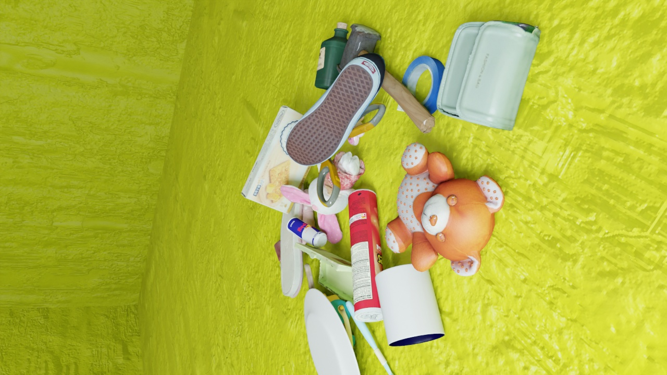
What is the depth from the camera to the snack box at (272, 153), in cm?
101.4
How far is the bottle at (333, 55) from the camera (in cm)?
95.1
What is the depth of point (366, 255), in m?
0.752
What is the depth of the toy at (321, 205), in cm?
90.0
